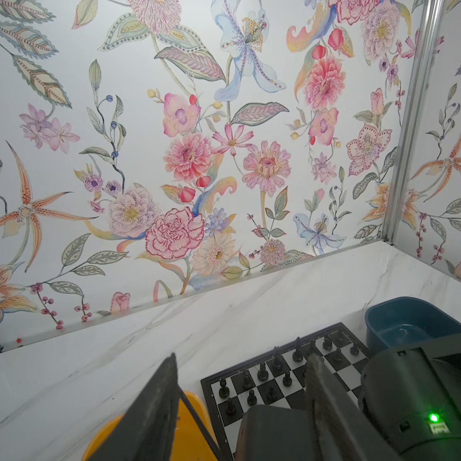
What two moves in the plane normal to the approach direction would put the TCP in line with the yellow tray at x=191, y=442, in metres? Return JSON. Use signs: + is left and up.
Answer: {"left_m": 0.076, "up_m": -0.366}
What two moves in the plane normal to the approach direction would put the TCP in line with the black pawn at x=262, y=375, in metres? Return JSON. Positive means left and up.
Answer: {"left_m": -0.040, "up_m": -0.345}
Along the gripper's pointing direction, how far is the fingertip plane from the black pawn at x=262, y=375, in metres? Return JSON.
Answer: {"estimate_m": 0.238}
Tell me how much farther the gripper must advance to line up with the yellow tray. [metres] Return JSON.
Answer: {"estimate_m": 0.152}
